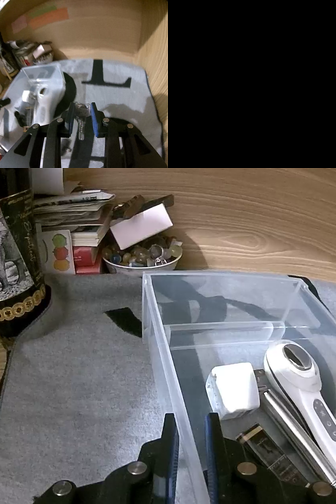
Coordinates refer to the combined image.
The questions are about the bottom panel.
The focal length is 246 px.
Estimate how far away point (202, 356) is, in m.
0.237
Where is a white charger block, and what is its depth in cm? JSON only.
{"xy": [235, 391], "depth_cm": 17.1}
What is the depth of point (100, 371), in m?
0.206
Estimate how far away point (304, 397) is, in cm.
18.7
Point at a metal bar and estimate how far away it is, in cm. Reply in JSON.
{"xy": [297, 441], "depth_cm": 17.2}
